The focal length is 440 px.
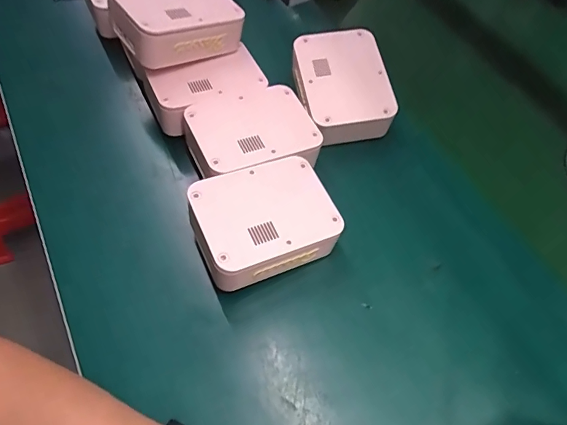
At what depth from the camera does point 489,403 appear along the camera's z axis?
1.242ft

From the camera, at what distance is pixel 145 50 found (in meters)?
0.46

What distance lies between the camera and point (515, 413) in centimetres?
37.3

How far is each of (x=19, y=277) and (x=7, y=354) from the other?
107.5cm

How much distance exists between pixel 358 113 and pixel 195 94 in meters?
0.18

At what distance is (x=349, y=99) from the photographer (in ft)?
1.62

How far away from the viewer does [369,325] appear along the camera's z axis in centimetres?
41.0

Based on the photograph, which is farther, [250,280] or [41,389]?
[250,280]

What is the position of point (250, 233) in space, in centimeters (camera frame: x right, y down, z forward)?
(-2.9, 1.8, 39.3)

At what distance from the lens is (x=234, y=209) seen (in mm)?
402

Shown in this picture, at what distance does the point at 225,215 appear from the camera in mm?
402

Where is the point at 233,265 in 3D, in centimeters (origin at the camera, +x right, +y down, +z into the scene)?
(-4.3, 4.5, 37.3)

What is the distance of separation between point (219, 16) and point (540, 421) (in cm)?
49.4

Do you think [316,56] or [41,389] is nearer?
[41,389]

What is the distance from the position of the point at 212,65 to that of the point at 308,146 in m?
0.16

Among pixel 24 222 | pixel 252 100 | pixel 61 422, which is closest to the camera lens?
pixel 61 422

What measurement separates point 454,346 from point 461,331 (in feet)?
0.06

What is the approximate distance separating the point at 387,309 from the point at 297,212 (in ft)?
0.41

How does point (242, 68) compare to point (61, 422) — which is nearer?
point (61, 422)

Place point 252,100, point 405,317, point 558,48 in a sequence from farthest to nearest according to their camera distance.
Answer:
point 558,48 > point 252,100 > point 405,317

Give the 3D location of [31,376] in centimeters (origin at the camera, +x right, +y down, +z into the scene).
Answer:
(-17.8, 11.6, 31.1)

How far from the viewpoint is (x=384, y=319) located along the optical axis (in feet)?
1.36

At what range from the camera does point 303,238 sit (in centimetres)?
39.9
